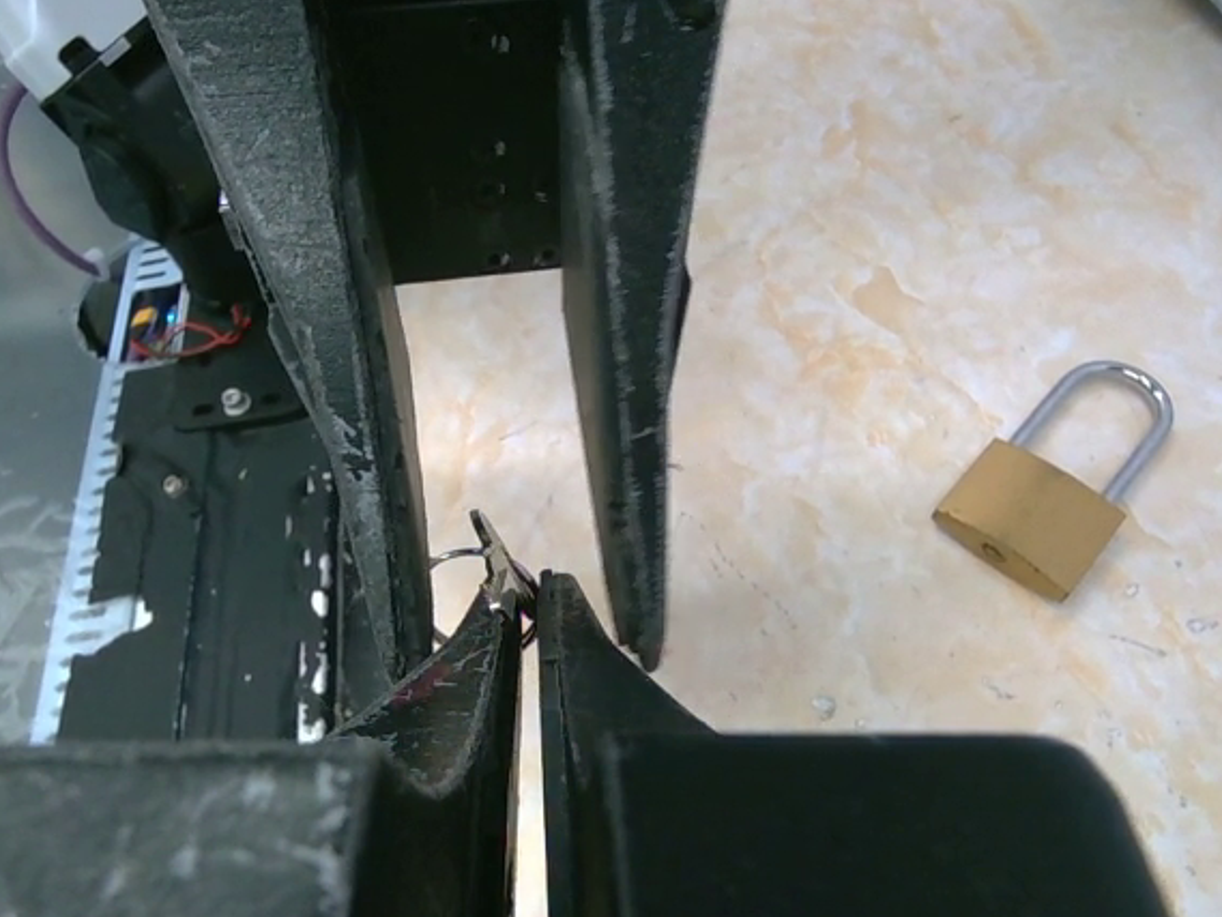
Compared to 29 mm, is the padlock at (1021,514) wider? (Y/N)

Y

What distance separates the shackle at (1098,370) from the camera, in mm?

366 mm

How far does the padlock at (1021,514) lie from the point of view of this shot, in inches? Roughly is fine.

13 in

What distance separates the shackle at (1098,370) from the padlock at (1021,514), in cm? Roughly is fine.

9 cm

